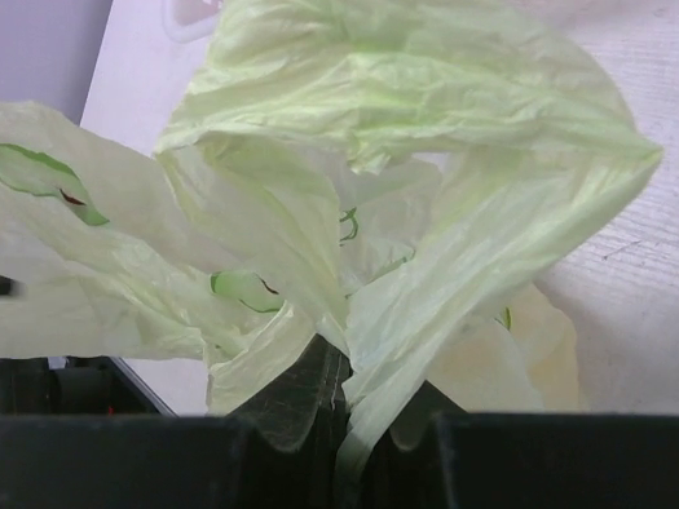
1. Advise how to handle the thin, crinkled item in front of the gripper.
Pinch it gently and avoid tearing it.
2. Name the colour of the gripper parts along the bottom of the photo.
The gripper parts along the bottom are black.
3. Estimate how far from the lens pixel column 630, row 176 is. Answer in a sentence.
It's about 9.6 centimetres away.
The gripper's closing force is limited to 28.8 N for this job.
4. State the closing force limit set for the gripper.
The gripper's closing force limit is 28.8 N.
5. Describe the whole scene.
A crumpled, pale green plastic bag with small printed markings is spread out in front of a dark gripper. It lies over a pale surface with a faint grain, and part of a light-coloured plastic item shows at the top edge.
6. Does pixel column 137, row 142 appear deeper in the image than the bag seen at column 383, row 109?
yep
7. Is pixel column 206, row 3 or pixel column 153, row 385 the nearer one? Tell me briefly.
pixel column 206, row 3
